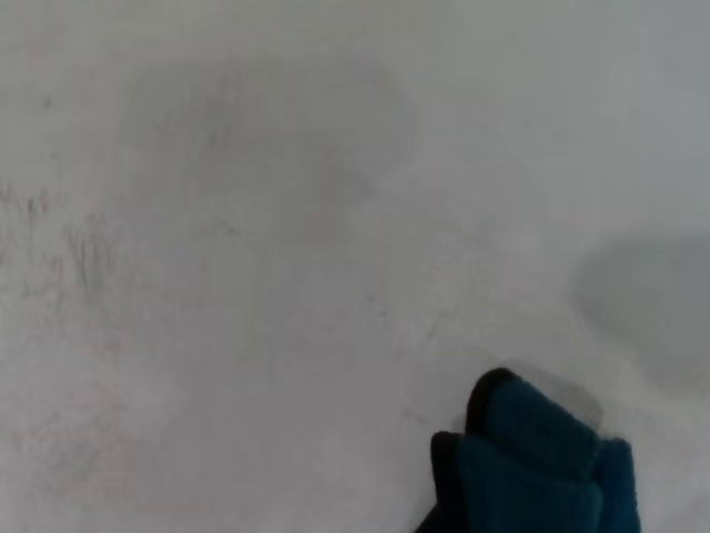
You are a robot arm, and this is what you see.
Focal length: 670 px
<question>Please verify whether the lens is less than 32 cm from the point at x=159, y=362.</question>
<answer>Yes</answer>
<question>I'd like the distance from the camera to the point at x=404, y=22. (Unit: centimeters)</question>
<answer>28.9 cm, roughly.</answer>
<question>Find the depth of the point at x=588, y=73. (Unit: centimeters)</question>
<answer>The depth is 27.6 cm.</answer>
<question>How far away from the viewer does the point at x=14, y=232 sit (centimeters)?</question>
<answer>Looks like 27.3 cm.</answer>
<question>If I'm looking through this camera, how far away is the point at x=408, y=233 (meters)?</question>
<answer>0.261 m, roughly.</answer>
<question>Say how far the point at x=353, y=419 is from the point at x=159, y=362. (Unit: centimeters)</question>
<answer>Approximately 7.6 cm.</answer>
